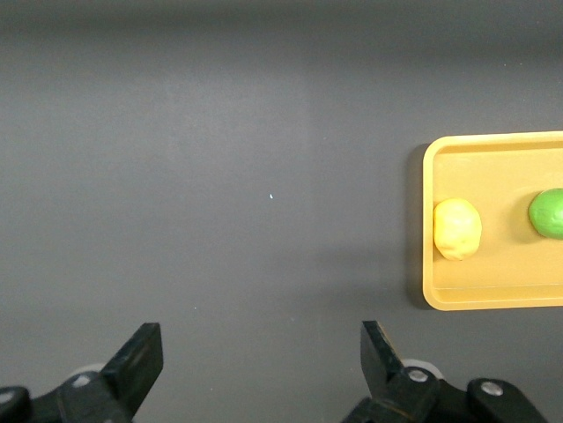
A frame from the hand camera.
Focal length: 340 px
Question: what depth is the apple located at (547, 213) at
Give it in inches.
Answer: 19.4

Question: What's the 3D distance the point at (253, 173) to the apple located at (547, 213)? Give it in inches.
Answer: 17.3

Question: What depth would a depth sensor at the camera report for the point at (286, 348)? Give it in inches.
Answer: 22.0

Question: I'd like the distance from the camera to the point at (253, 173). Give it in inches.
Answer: 20.9

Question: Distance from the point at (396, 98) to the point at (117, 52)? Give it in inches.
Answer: 16.8

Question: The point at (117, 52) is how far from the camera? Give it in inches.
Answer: 20.4

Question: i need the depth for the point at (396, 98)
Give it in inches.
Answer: 20.3

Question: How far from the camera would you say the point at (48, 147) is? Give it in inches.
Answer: 21.0

